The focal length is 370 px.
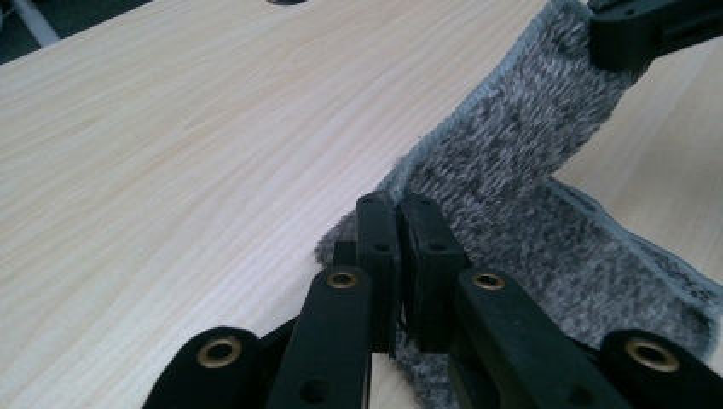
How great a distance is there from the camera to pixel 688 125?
258mm

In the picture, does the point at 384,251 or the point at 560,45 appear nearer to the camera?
the point at 384,251

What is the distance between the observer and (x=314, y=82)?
0.28 m

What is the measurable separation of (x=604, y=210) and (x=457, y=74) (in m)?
0.14

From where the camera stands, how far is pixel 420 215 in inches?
3.51

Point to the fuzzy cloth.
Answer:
[512, 171]

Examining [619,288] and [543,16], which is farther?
[619,288]

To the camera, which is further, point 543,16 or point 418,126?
point 418,126

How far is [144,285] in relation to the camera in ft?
0.63

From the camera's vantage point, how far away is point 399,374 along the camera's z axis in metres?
0.17

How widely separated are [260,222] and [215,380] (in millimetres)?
166

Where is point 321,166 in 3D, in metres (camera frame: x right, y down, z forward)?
(-0.026, -0.025, 0.236)

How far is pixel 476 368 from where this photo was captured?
0.07 metres

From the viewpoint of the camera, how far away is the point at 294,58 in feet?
0.97

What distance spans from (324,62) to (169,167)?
14.3 centimetres

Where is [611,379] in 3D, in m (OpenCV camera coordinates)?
(0.038, 0.026, 0.056)

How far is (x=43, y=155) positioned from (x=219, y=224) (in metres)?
0.14

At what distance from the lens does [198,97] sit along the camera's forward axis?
0.892 ft
